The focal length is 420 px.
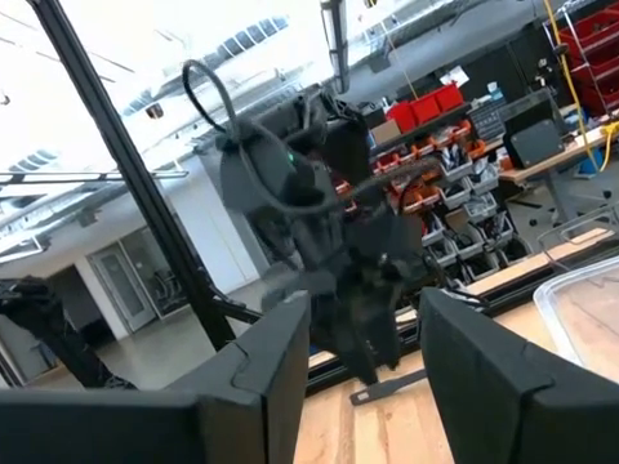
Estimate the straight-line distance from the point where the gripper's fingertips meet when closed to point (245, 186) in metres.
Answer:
0.229

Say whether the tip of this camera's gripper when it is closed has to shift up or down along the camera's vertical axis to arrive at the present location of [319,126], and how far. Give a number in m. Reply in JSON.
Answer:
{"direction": "up", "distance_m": 0.116}

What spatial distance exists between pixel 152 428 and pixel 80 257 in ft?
19.161

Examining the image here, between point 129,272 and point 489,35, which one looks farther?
point 129,272

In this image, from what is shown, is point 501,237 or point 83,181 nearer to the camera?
point 501,237

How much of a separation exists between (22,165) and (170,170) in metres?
1.525

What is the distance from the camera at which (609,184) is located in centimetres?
346.8

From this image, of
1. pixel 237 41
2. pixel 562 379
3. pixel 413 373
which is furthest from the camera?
pixel 237 41

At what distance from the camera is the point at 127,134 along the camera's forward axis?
740 millimetres

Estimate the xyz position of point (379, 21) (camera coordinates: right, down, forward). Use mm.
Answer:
(786, -2351, 4612)

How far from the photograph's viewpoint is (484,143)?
2.260m

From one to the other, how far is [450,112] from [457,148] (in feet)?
0.632

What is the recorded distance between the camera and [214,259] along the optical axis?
528.0 cm

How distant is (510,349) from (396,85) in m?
5.151

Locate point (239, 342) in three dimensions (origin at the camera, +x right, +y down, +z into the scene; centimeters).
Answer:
(-1.2, 2.0, 7.4)

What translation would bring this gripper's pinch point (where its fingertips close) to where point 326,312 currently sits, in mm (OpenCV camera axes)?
(0, 44, 219)

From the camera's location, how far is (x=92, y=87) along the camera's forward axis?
71.7cm

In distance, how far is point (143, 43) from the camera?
371.3 centimetres

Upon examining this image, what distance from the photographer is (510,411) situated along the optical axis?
62mm

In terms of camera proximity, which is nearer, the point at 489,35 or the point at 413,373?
the point at 413,373

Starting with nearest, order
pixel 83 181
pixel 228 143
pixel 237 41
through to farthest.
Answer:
pixel 228 143
pixel 237 41
pixel 83 181

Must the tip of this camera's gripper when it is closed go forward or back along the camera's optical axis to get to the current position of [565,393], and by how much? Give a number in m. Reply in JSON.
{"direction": "back", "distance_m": 0.053}

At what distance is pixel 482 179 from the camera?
2.184 meters

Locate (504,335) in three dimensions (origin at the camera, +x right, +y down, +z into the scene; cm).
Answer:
(3.6, 1.9, 7.5)

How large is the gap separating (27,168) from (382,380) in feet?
16.216

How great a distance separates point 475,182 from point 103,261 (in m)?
4.583

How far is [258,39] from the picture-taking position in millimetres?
4262
